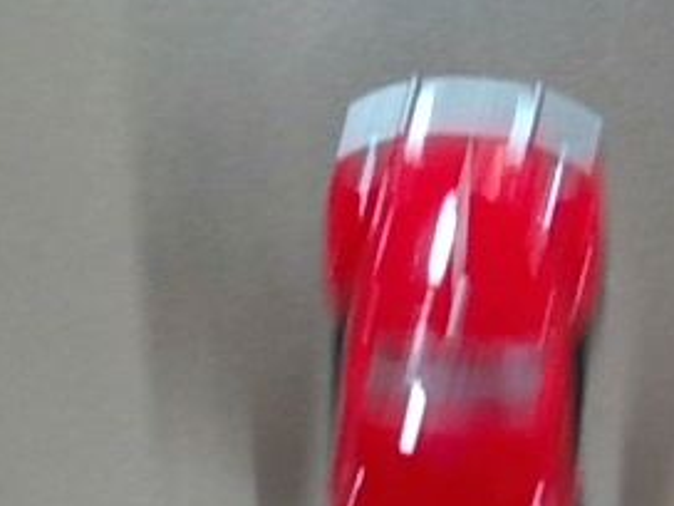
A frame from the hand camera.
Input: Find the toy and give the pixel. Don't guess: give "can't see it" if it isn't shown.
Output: (459, 422)
